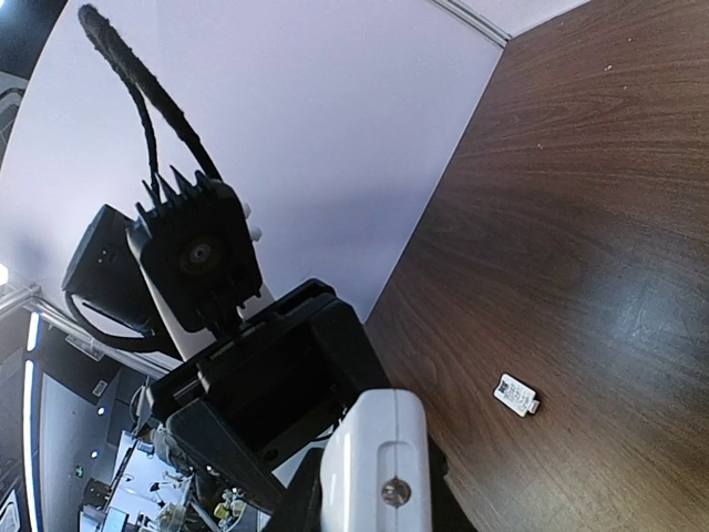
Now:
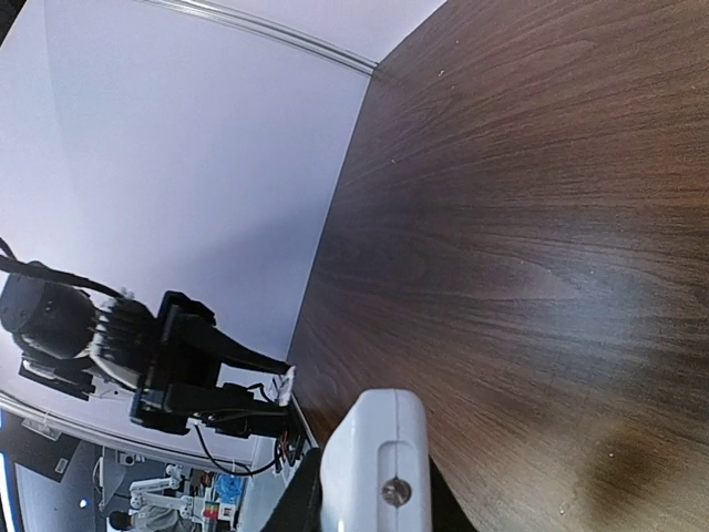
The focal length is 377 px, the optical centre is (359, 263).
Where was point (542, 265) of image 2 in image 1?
out of view
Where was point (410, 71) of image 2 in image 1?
[562, 54]
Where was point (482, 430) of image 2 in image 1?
[628, 463]
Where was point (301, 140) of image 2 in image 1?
[423, 98]
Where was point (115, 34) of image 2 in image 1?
out of view
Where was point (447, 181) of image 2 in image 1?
[616, 187]
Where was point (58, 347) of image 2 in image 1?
moved
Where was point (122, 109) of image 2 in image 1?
[232, 30]
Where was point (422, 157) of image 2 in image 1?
[582, 152]
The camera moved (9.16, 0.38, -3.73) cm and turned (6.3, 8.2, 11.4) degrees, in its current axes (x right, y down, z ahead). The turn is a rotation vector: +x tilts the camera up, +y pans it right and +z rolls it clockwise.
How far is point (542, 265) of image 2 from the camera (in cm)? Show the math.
Same point in image 1: out of view, so can't triangulate
Depth: about 22.3 cm
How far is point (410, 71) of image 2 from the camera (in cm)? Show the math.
Same point in image 1: (562, 54)
Lens distortion: too large to triangulate
Depth: about 55.7 cm
